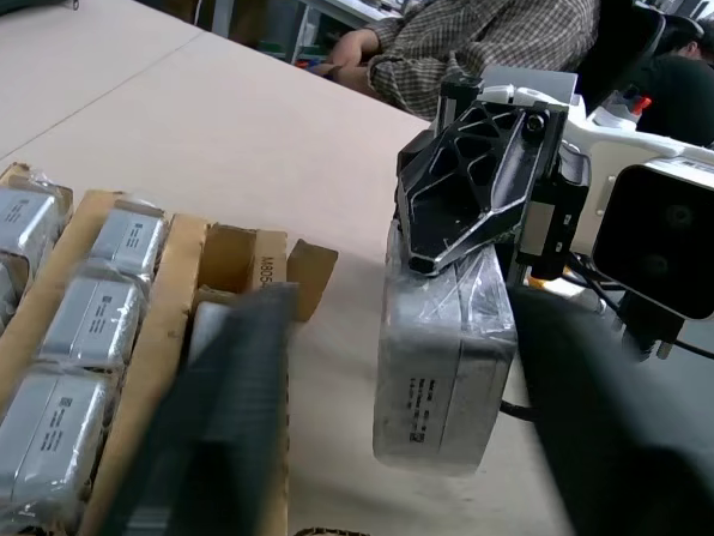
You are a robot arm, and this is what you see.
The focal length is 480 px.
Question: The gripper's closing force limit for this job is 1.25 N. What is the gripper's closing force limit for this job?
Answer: 1.25 N

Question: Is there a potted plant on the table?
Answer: No

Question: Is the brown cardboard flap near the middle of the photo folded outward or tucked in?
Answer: Folded outward

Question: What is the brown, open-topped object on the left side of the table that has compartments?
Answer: It is a cardboard box with dividers.

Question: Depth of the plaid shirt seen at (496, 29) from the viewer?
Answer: about 32.8 in

